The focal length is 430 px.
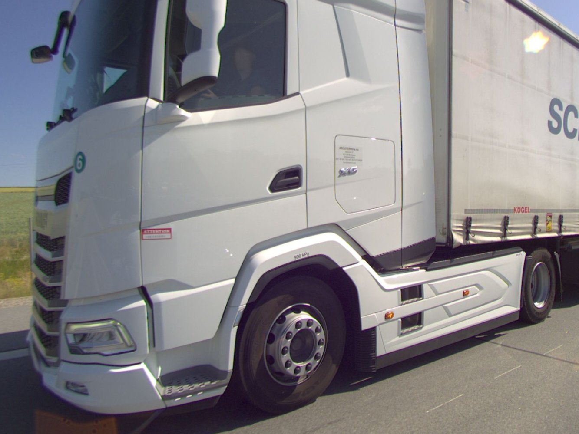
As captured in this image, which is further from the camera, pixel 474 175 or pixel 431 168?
pixel 474 175

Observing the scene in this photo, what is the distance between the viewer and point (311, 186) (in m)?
3.23

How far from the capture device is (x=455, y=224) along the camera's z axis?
4404 millimetres

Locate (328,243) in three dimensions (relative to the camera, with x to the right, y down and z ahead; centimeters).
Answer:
(31, 20, 341)

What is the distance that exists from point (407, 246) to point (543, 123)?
3.05 m

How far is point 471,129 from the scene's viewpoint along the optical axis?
441 cm

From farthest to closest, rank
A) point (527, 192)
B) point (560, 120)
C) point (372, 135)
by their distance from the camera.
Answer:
point (560, 120), point (527, 192), point (372, 135)

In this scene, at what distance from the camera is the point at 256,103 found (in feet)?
9.99

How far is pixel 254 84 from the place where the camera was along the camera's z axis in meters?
2.94

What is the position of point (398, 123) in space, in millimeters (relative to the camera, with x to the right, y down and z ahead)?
(977, -811, 3796)

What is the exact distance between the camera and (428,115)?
4052mm

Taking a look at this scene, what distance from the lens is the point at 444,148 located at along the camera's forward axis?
4204mm

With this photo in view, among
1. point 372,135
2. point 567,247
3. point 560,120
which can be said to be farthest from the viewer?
point 567,247

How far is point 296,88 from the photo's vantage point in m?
2.80

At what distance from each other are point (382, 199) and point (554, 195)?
10.9 ft

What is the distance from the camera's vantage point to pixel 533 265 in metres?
5.26

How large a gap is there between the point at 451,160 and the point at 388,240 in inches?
47.5

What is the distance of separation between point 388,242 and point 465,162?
134cm

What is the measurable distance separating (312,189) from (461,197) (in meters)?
2.01

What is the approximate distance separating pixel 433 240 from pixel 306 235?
1.54 m

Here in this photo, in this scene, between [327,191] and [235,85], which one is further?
[327,191]

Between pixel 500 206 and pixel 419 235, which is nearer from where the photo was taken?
pixel 419 235

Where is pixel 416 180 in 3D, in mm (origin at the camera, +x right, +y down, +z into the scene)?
(1193, -327, 3966)
